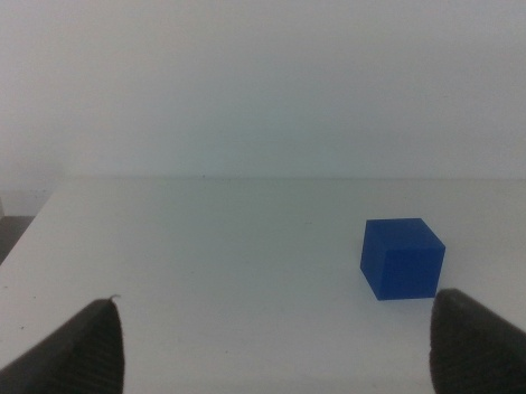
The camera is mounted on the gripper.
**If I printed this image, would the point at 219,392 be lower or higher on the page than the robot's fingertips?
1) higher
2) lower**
2) lower

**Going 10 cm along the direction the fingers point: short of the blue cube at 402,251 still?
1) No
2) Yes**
2) Yes

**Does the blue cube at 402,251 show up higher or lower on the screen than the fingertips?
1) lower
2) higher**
2) higher

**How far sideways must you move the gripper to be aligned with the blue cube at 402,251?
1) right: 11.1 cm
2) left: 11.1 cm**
1) right: 11.1 cm

